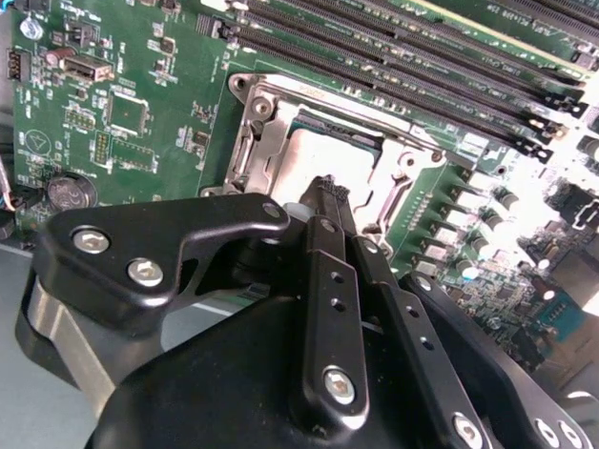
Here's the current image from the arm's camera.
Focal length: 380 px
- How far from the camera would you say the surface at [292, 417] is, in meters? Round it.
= 0.06
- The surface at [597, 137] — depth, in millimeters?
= 167
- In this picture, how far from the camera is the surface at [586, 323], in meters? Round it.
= 0.20
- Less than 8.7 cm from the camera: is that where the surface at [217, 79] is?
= no
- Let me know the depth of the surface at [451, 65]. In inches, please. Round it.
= 6
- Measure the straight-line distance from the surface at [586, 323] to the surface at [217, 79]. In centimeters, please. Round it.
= 22
